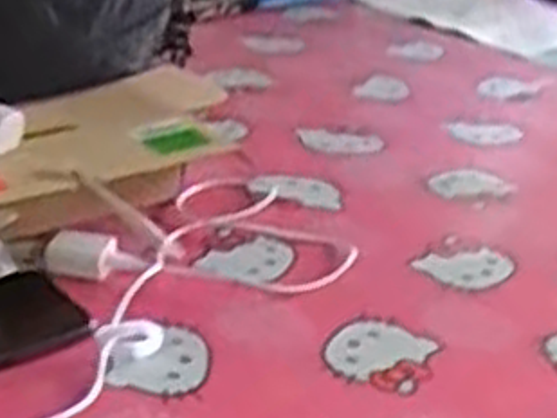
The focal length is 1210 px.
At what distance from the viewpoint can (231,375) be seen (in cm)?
74.9

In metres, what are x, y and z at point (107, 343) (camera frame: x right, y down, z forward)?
(-0.105, 0.082, 0.740)

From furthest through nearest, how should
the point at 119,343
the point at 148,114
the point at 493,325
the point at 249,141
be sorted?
the point at 249,141, the point at 148,114, the point at 493,325, the point at 119,343

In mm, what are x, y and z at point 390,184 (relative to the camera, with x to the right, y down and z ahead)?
(96, -21, 1045)

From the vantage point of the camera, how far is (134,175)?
2.855 ft

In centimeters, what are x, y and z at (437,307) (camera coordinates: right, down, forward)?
(11.3, 7.0, 85.7)

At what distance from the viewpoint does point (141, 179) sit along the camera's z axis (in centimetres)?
87.9

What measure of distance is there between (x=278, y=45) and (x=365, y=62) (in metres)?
0.101

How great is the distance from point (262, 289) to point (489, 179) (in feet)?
0.983

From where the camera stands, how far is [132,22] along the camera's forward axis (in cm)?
96.4

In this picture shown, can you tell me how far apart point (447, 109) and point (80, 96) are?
439 mm

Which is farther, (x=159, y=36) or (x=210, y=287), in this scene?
(x=159, y=36)

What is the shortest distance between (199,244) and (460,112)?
0.427 meters

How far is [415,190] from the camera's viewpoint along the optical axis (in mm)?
1025

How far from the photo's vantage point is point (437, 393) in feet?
2.451

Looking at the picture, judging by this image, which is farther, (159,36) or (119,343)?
(159,36)

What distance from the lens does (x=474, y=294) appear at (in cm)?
87.7

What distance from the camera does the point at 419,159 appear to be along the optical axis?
1098mm

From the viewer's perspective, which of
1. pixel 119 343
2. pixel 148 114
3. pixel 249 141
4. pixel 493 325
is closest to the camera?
pixel 119 343

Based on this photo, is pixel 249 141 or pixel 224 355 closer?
pixel 224 355

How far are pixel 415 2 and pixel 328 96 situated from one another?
503 millimetres

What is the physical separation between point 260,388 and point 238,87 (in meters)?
0.552

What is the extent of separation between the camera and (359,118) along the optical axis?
1.210 m
